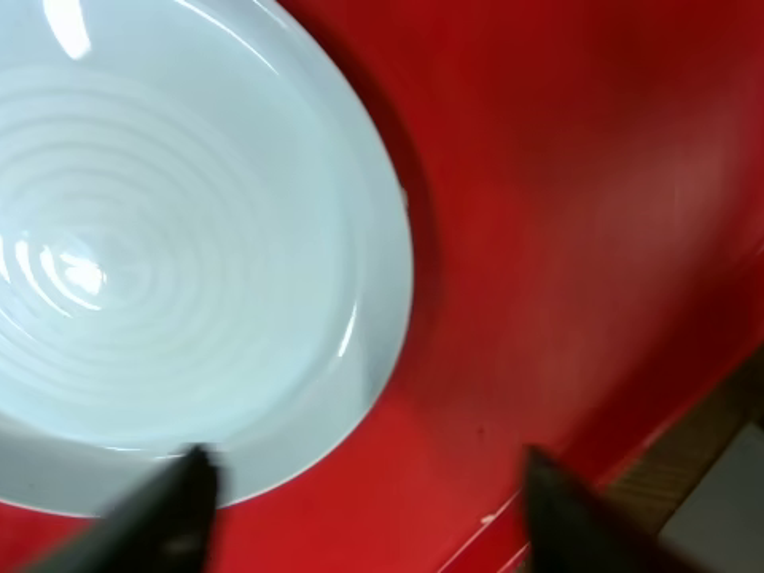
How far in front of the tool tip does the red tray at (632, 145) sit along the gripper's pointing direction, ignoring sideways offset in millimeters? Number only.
89
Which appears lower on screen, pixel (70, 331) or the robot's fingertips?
the robot's fingertips
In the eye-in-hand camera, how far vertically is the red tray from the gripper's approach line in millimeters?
42 up
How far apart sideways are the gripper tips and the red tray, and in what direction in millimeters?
81 right
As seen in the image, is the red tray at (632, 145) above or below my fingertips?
above
